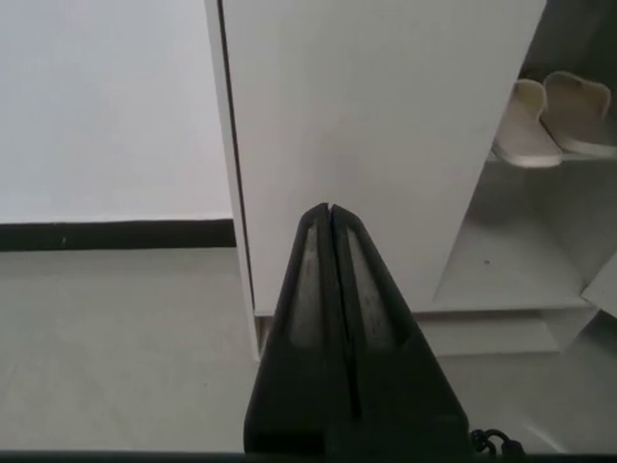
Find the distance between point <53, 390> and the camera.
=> 60.9 centimeters.
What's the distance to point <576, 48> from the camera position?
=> 59.7 centimeters.
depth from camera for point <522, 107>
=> 51.7 centimeters.
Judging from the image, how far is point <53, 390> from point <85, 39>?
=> 49.7 centimeters.
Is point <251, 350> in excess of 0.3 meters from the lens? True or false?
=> True.
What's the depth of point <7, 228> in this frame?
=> 74.9 centimeters.
